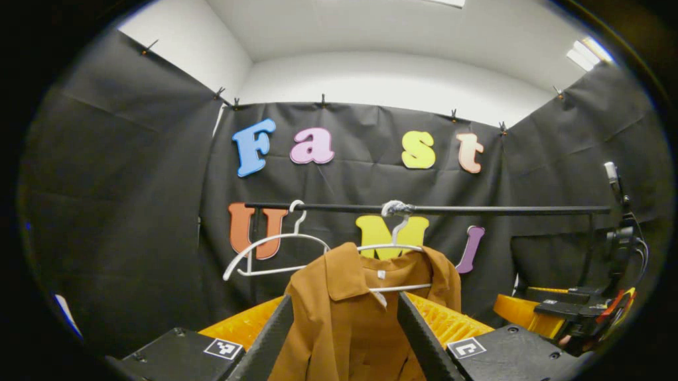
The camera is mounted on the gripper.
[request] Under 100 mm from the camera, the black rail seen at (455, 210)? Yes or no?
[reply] no
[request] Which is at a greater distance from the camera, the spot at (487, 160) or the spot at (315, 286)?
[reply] The spot at (487, 160) sits farther back.
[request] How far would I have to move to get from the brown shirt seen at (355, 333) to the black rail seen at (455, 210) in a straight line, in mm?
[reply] 297 mm
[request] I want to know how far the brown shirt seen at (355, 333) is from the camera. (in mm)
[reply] Its depth is about 291 mm.
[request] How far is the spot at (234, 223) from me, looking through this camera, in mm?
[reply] I'd estimate 909 mm.
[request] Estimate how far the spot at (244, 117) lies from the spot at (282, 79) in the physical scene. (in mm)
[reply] About 1031 mm, straight-line.
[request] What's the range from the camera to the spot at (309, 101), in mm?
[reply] 1139 mm.
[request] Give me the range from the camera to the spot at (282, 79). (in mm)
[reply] Its depth is about 1782 mm.
